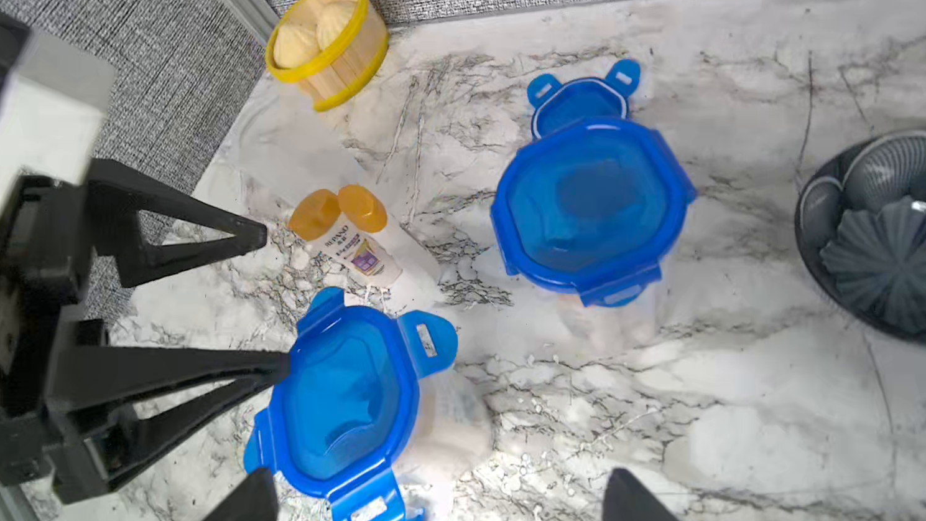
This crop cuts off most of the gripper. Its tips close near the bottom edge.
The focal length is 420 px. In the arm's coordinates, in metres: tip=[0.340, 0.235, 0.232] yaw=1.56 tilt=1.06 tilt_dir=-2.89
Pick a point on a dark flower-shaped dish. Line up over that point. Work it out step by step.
Dark flower-shaped dish: at (919, 239)
Where the gripper would land: (587, 516)
Error right in the image ≈ 0.208 m
Error up in the image ≈ 0.129 m
Image right, in the arm's axes = (cos(yaw), sin(yaw)) = (cos(1.56), sin(1.56)) = (0.011, 1.000)
Image up, in the arm's axes = (-sin(yaw), cos(yaw)) = (-1.000, 0.011)
Move = error right × image right + error up × image up = 0.208 × (0.011, 1.000) + 0.129 × (-1.000, 0.011) = (-0.127, 0.209) m
Target = tip + move = (0.340, 0.235) + (-0.127, 0.209) = (0.213, 0.444) m
Length of the move = √((-0.127)² + 0.209²) = 0.245 m
Lined up before moving (within 0.02 m)? 0.245 ≥ 0.02, so no
